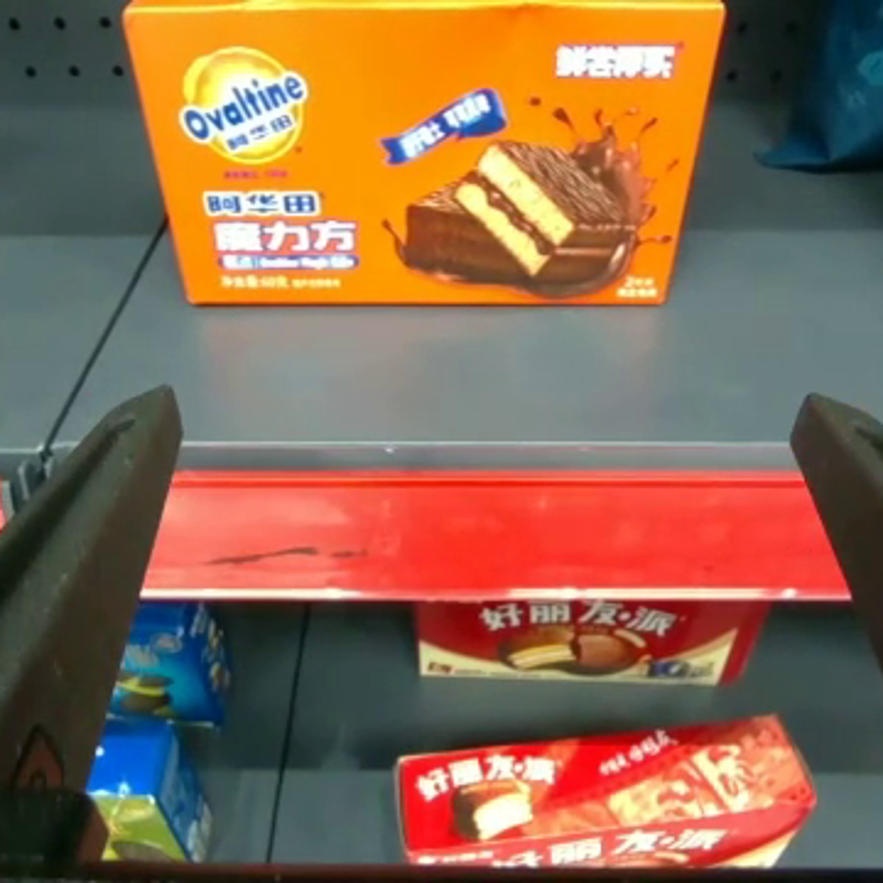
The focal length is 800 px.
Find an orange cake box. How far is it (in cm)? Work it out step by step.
Position in the image: (425, 150)
Edges: (153, 152), (695, 152)
Apparent size = 695 − 153 = 542 px
True size ≈ 18.4 cm
Depth = focal length × true size ÷ apparent size = 800 × 18.4 ÷ 542 = 27.2 cm
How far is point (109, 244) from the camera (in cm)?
33.6
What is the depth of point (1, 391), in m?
0.26
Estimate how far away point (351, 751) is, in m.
0.61
